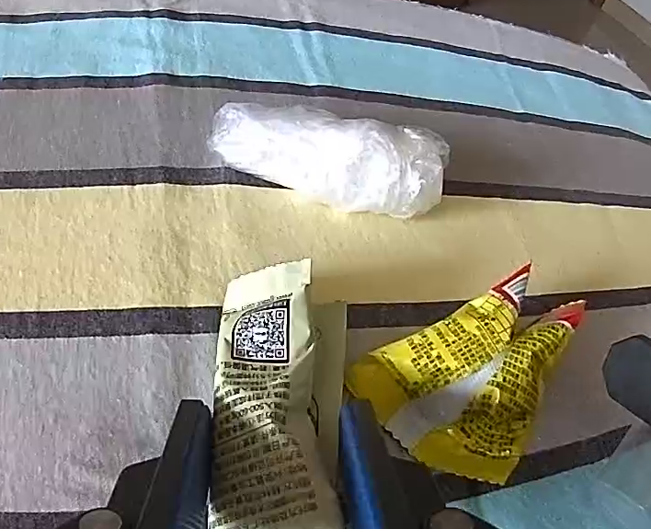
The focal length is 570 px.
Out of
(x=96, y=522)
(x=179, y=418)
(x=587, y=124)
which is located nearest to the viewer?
(x=96, y=522)

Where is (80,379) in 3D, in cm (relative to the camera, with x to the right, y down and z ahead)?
(-5.8, 2.8, 12.4)

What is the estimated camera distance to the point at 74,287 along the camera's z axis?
0.138 m

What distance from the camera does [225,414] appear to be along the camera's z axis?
0.117 m

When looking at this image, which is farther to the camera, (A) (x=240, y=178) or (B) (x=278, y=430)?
(A) (x=240, y=178)

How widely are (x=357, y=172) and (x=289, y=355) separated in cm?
6.9

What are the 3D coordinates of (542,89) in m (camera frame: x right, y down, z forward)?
(0.119, -0.094, 0.280)

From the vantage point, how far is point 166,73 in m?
0.202

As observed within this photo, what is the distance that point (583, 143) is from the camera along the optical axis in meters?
0.258

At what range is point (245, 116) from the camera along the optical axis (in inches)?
6.68

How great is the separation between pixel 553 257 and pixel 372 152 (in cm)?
8.2

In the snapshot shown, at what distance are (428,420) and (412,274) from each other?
0.165ft

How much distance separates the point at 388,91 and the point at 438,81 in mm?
33

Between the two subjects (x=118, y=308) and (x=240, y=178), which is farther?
(x=240, y=178)

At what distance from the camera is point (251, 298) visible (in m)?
0.135

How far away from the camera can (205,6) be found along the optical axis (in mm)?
238

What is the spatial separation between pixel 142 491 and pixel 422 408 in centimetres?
7.6

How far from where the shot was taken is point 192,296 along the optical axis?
0.482 ft

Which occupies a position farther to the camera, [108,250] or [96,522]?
[108,250]

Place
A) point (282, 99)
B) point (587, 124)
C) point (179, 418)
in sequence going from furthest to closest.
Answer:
point (587, 124)
point (282, 99)
point (179, 418)

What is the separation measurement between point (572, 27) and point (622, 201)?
2007 mm

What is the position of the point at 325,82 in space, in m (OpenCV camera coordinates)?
(0.001, -0.075, 0.224)

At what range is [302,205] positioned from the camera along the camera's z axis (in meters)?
0.177
